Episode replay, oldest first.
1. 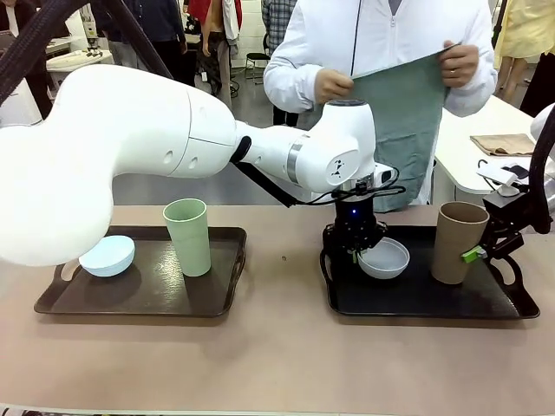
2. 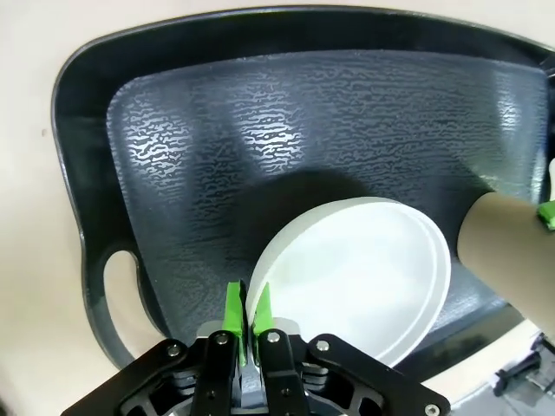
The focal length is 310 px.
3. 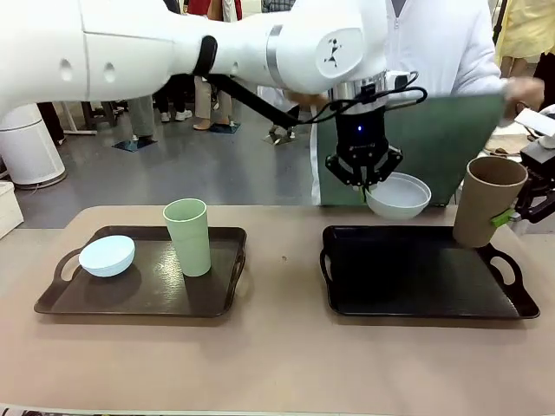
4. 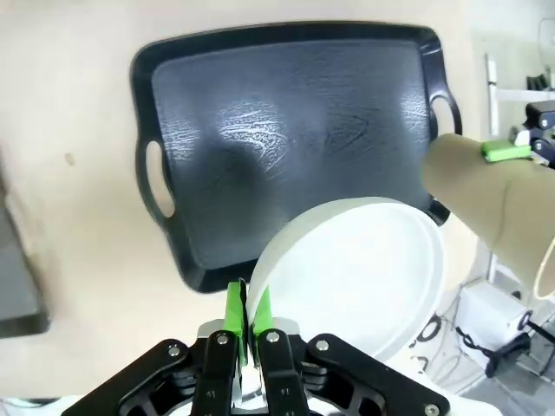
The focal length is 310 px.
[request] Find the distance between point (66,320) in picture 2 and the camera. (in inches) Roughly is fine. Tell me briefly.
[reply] Around 7 inches.
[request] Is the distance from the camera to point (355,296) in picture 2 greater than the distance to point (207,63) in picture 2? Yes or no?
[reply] Yes
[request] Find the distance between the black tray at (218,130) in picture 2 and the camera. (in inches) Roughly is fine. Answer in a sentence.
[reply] I'd estimate 6 inches.
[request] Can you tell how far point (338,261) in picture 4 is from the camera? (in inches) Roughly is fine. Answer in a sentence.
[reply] The depth is 6 inches.
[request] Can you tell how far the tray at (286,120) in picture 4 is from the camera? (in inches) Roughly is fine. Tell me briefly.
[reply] 14 inches from the camera.
